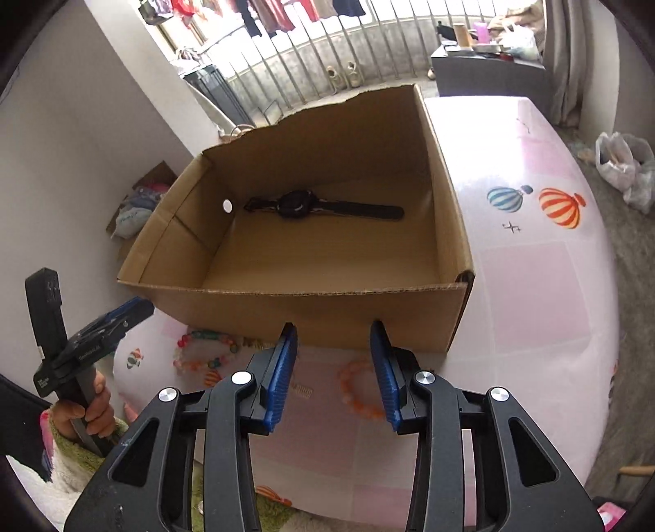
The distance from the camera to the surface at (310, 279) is 23.3 cm.
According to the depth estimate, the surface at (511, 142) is 22.8 cm from the camera.
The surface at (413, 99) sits 18.6 cm from the camera.
